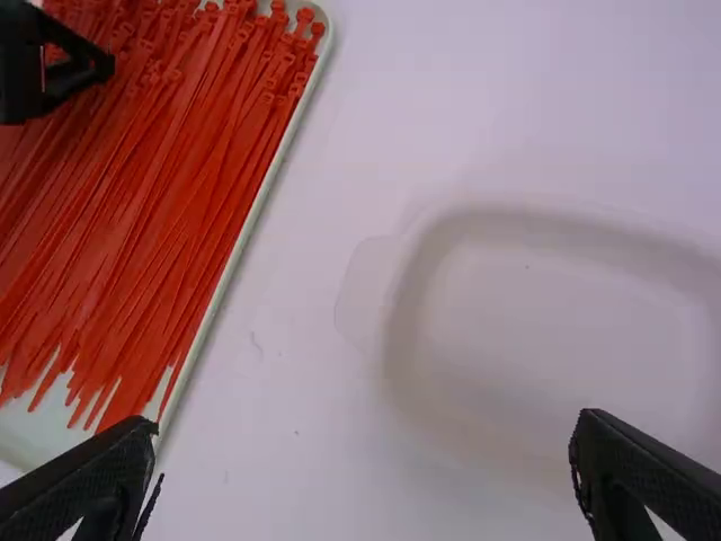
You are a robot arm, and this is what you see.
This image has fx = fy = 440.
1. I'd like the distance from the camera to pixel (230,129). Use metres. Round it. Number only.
0.31
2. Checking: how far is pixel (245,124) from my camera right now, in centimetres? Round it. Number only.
31
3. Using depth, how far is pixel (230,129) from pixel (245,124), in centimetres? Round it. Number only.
1
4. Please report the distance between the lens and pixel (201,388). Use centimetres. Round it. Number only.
28
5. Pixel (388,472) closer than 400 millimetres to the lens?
Yes.
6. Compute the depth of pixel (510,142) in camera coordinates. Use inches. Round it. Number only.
11
